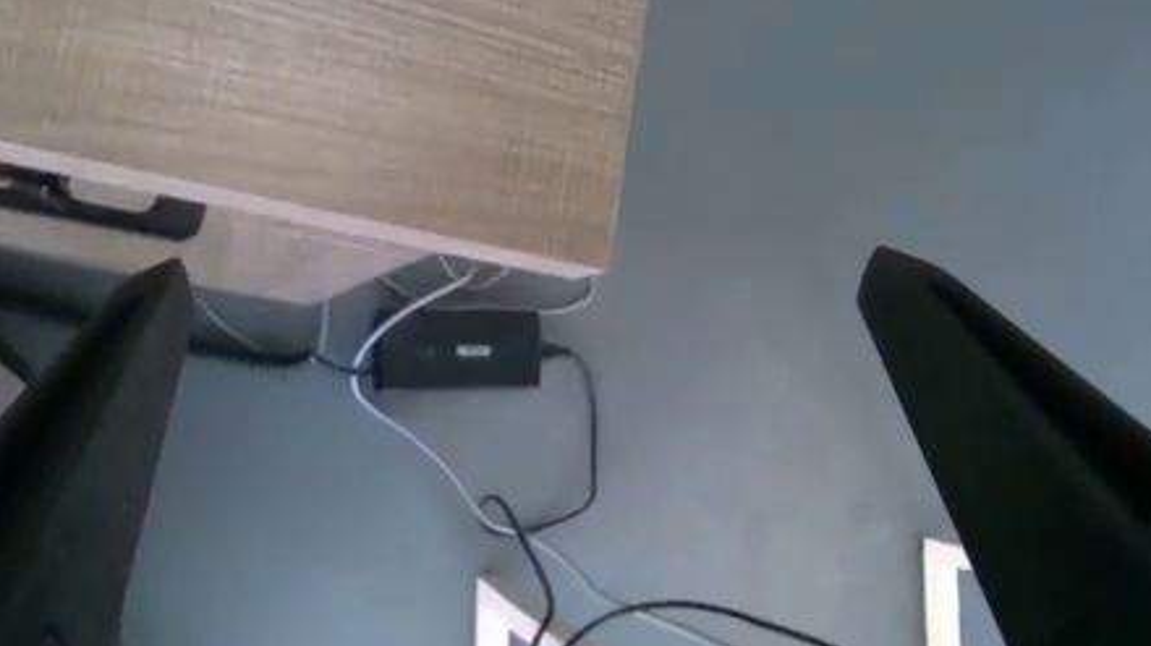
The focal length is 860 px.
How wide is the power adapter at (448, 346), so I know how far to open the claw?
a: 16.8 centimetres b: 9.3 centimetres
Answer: b
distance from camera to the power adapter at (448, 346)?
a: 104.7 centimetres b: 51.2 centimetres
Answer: a
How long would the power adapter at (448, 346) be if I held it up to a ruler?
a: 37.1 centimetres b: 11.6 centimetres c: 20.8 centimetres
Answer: c
